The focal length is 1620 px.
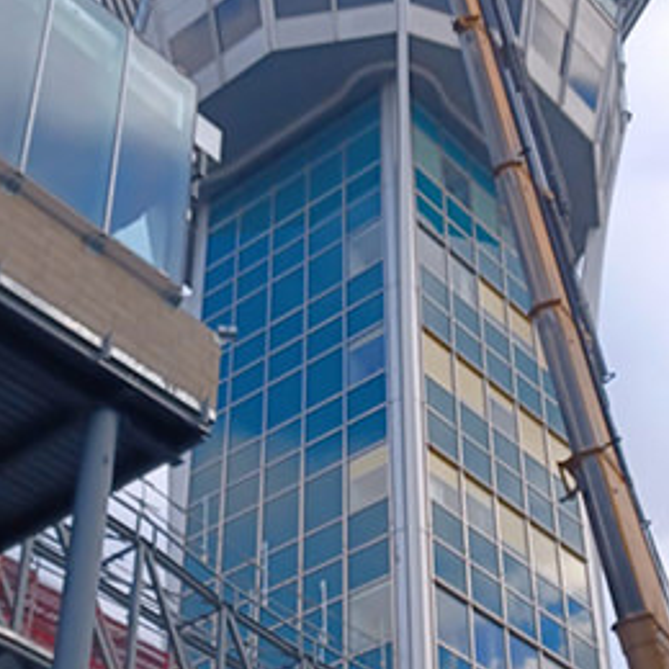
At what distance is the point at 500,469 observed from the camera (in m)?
44.0

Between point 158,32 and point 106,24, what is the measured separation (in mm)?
35933

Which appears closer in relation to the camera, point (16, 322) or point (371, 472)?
point (16, 322)

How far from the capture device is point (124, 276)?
18817mm

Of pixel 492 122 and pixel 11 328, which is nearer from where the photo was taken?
pixel 11 328

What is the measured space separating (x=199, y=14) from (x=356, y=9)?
6.08m

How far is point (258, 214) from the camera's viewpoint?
52201mm

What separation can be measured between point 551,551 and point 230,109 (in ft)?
61.8

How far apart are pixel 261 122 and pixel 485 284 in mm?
10440

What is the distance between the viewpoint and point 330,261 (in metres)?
47.5

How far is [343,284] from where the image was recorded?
152ft

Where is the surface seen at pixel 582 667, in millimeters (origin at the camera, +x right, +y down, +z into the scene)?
(6470, 8646, 42497)

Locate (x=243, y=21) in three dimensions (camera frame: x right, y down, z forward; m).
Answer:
(-3.04, -10.37, 53.20)

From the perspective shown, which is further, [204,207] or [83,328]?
[204,207]

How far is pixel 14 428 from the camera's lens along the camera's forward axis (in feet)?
60.4

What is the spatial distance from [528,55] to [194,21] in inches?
449

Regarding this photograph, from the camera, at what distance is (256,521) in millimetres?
43850

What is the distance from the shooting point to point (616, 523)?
71.1 ft

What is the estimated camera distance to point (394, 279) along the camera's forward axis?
146 ft

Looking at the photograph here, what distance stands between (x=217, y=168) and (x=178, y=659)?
25988 mm

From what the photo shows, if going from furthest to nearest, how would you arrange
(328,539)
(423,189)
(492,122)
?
(423,189) → (328,539) → (492,122)

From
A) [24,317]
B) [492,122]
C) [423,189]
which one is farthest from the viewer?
[423,189]

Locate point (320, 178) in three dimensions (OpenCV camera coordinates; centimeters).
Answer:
(-45, -493, 5096)
